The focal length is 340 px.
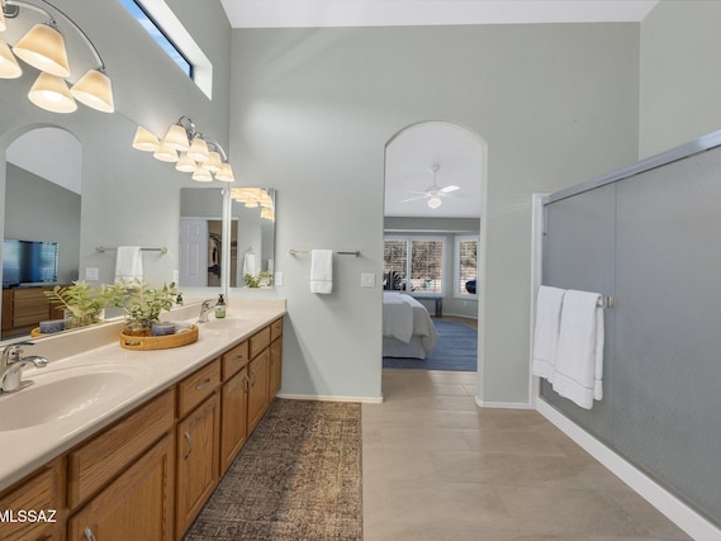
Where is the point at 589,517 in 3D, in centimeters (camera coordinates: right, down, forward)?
(108, 117, 163)

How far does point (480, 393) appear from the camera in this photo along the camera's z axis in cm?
285

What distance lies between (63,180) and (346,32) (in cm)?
248

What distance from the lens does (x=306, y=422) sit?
242cm

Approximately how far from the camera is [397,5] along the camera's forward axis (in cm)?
266

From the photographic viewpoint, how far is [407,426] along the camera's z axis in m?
2.43

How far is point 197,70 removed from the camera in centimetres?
259

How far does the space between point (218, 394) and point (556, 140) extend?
3.10m

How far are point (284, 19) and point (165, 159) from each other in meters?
1.67

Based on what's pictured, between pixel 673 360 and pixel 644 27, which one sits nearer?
pixel 673 360

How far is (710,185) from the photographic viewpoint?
4.88 feet

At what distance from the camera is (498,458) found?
6.83ft

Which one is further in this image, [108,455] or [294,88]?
[294,88]

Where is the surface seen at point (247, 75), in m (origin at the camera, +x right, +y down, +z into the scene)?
(-0.98, -1.69, 2.88)

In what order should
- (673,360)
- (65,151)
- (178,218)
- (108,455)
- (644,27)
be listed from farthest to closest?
(644,27) → (178,218) → (673,360) → (65,151) → (108,455)

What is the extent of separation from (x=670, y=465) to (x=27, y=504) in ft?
8.00

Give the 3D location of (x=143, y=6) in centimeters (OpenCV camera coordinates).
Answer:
(-132, -160, 200)

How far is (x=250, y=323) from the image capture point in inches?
86.4

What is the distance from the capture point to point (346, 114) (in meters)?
2.84

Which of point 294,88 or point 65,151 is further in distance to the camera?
point 294,88

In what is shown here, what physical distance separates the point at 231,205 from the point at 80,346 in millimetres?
1652

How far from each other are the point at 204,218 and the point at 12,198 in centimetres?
146

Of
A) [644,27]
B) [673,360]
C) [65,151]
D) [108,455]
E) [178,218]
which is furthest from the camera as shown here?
[644,27]
